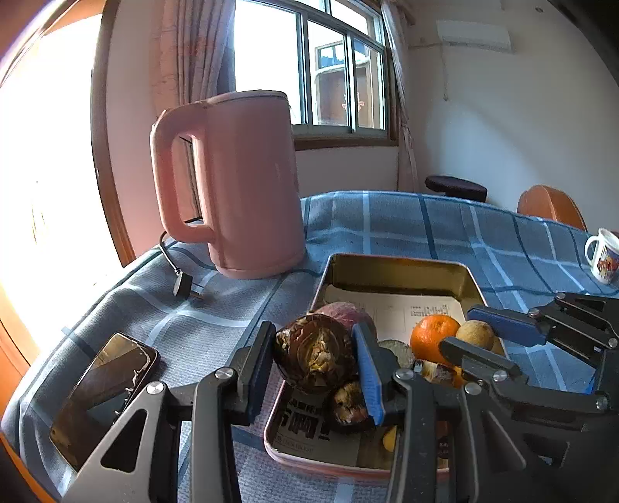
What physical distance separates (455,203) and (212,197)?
40.1 cm

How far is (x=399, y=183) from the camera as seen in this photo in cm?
229.7

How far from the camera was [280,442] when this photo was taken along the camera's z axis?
4.55 inches

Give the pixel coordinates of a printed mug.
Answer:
(604,255)

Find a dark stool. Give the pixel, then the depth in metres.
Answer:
(457, 187), 1.712 metres

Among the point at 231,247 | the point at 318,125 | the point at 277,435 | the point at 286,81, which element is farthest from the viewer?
the point at 318,125

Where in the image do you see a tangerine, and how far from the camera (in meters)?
[433, 334], 0.156 meters

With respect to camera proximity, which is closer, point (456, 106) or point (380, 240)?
point (380, 240)

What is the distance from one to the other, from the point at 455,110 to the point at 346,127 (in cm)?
134.5

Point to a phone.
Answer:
(105, 395)

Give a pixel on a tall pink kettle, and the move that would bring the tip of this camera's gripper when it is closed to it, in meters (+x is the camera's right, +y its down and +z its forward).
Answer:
(240, 182), offset (-0.079, -0.129, 0.113)

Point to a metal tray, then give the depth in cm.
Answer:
(395,271), 24.1 cm

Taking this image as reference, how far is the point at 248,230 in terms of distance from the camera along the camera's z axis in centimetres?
27.1

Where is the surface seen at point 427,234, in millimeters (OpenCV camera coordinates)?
(185, -52, 346)

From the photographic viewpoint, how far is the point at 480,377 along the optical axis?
0.09m

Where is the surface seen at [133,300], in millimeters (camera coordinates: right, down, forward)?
(-211, 40, 221)

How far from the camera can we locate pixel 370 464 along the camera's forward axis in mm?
106

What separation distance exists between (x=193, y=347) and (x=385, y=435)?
6.93 inches

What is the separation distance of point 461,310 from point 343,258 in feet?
0.47

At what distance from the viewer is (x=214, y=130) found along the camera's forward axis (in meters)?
0.21

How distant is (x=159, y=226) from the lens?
0.82 meters

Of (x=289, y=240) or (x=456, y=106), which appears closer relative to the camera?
(x=289, y=240)

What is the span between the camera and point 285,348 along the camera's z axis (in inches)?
4.05
